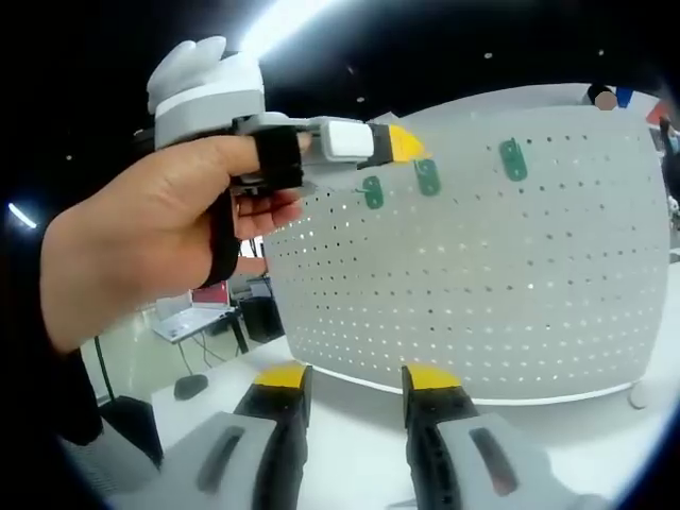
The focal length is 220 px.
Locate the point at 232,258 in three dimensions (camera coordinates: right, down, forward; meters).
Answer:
(-0.076, -0.001, 0.127)

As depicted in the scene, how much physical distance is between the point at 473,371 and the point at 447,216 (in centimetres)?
20.5

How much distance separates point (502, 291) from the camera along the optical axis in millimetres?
211

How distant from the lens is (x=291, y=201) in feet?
0.50

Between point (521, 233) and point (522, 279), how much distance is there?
5.1 centimetres

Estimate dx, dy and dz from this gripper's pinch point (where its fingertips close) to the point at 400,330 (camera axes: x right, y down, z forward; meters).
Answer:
(0.055, 0.044, 0.175)

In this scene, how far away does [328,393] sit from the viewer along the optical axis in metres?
0.36

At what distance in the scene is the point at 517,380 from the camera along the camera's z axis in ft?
0.67

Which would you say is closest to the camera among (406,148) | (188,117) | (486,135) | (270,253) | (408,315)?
(188,117)

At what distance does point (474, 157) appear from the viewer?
0.20 meters

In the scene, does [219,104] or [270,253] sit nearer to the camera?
[219,104]

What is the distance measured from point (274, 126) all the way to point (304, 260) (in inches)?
12.34

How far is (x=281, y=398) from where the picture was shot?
7.5 centimetres

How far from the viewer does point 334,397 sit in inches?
13.50

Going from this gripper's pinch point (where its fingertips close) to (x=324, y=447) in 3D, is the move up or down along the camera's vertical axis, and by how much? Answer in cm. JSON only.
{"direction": "down", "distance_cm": 19.8}

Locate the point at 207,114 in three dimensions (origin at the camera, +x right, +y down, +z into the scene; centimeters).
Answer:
(-7.1, -7.2, 7.5)

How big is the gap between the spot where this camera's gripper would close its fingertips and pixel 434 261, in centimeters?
16.4

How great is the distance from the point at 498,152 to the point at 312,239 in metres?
0.30

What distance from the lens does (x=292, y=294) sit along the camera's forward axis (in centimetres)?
43.7

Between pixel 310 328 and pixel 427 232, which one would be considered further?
pixel 310 328

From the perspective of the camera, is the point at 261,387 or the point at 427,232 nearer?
the point at 261,387

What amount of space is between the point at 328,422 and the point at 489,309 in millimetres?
280

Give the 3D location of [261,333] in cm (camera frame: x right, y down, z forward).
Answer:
(-113.8, 90.6, 255.0)

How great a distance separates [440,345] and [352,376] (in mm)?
193

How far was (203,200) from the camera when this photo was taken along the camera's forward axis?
8.3 centimetres

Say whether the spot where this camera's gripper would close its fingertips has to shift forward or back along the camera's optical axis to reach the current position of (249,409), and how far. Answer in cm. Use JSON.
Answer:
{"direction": "back", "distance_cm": 6.4}

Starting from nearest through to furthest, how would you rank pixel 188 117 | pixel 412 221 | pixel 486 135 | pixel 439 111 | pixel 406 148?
pixel 188 117
pixel 406 148
pixel 486 135
pixel 412 221
pixel 439 111
